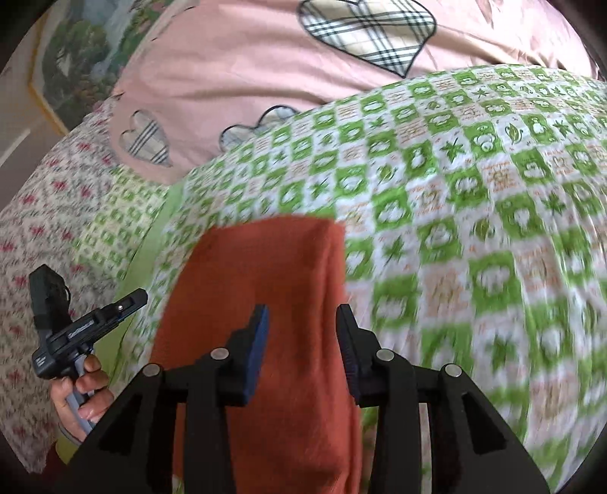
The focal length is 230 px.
camera range to the green-checked bedspread @ [474, 212] = 158 millimeters
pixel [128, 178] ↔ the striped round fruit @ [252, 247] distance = not visible
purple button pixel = no purple button in this image
pixel [465, 325] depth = 123 millimeters
pixel [477, 107] or pixel [412, 360] in front = pixel [412, 360]
